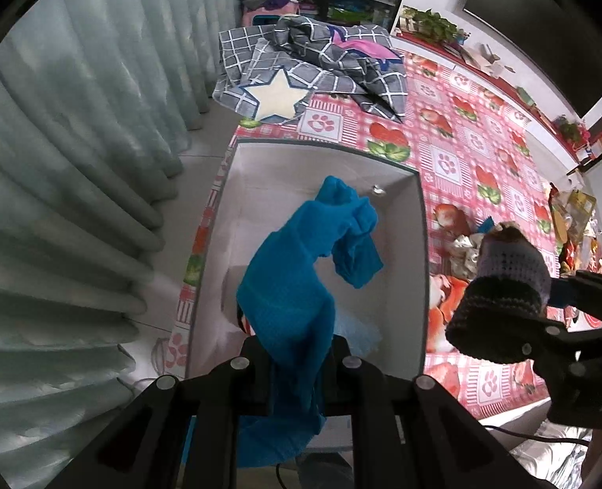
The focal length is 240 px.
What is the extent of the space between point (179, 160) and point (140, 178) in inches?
10.71

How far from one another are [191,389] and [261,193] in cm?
28.2

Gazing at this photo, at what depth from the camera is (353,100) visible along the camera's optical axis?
16.10 inches

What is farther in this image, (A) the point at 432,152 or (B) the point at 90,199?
(B) the point at 90,199

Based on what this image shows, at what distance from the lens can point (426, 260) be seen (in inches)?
8.42

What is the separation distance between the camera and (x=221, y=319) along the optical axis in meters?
0.264

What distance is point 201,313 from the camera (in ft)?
0.629

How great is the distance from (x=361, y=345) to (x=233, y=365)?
7.77 inches

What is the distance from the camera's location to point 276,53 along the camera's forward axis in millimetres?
389

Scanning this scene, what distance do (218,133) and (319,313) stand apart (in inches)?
46.71

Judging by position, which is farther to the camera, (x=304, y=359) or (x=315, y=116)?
(x=315, y=116)

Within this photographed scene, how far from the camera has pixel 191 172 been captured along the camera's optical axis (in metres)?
0.956

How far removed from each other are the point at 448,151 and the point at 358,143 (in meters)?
0.204

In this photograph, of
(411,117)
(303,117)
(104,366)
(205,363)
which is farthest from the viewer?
(104,366)

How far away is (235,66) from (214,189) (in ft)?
0.975

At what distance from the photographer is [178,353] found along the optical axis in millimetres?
246

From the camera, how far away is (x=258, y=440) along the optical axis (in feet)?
0.264

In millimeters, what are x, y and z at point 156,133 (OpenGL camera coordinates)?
(-497, 394, -675)

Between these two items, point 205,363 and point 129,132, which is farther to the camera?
point 129,132

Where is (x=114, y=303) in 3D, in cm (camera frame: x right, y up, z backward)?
(-58.0, -17.7, -57.7)

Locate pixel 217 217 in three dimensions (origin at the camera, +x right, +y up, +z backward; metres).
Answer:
(-0.075, 0.025, -0.211)

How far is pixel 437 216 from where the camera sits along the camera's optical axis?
34.6 cm

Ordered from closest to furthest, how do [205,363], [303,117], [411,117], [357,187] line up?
[205,363], [357,187], [303,117], [411,117]
